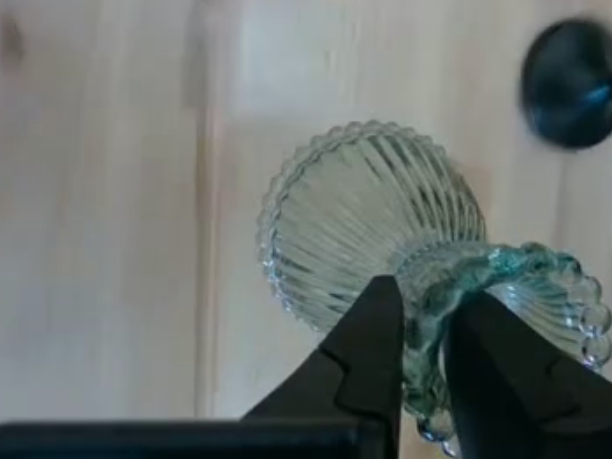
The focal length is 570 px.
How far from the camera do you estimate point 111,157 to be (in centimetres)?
23.9

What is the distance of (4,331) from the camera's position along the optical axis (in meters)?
0.243

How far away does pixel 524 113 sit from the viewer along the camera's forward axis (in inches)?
11.11

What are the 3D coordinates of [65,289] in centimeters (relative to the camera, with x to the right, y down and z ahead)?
(-9.7, 2.4, 24.6)

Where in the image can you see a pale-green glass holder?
[370,225]

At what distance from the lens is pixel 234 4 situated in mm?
237

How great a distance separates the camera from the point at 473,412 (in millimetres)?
78

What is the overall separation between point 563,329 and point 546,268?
1.3 cm

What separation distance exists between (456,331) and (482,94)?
215 mm

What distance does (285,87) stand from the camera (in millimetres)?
250

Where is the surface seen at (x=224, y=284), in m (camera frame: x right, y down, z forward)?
(-0.036, 0.024, 0.262)

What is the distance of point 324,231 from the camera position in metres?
0.167

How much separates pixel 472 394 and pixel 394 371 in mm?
17

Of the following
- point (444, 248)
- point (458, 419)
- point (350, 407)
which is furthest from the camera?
point (444, 248)

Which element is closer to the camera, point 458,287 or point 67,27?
point 458,287

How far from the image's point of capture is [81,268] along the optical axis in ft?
0.806

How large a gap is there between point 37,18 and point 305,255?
14.3 cm

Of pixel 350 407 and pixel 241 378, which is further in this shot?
pixel 241 378
